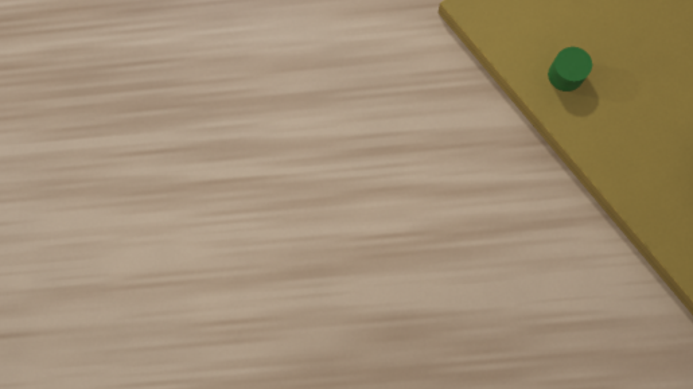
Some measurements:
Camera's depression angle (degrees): 77 degrees
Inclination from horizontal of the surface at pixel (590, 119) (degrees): 0 degrees
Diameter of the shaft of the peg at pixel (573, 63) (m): 0.014 meters
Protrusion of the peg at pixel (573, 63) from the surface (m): 0.010 meters
